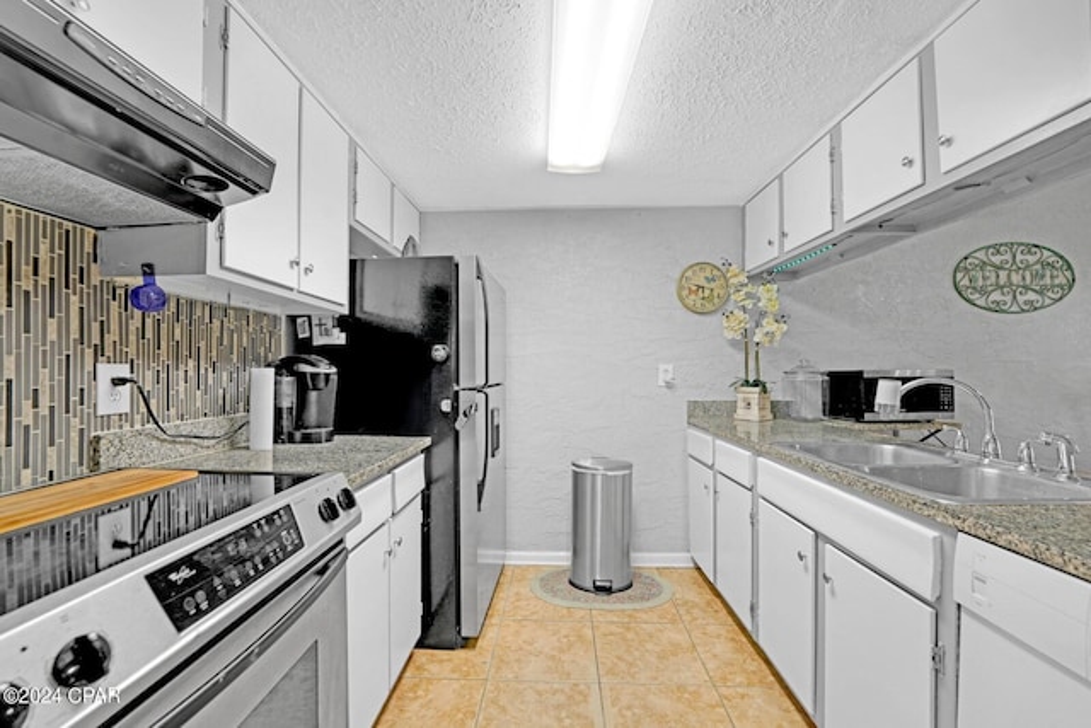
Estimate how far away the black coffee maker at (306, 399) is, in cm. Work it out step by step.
Edge pixels: (305, 354), (305, 443)
True size ≈ 32.4 cm
Size in pixels = 443 − 354 = 89 px
Focal length ≈ 560 px
Distance from the camera = focal length × true size / size in pixels = 560 × 32.4 / 89 = 203.9 cm
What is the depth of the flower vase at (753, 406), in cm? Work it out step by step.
Edge pixels: (735, 404), (771, 404)
True size ≈ 19.2 cm
Size in pixels = 771 − 735 = 36 px
Distance from the camera = focal length × true size / size in pixels = 560 × 19.2 / 36 = 298.7 cm
